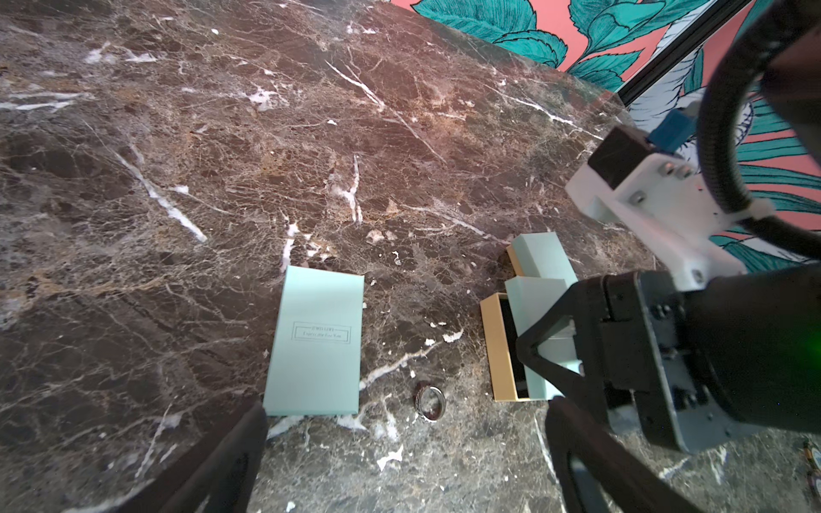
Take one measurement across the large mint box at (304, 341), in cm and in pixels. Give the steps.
Actual size ≈ 4.9 cm
Edges: (274, 340), (360, 344)
Size in the image = √((360 - 274)² + (344 - 340)²) = 86 px
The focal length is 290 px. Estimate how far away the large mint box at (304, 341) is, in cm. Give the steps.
Distance from the camera = focal length × actual size / size in the image = 290 × 4.9 / 86 = 16.5 cm
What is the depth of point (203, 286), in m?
0.187
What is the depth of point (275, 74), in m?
0.285
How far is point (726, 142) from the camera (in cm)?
10.8
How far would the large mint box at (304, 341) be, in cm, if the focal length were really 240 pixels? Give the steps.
Distance from the camera = focal length × actual size / size in the image = 240 × 4.9 / 86 = 13.7 cm
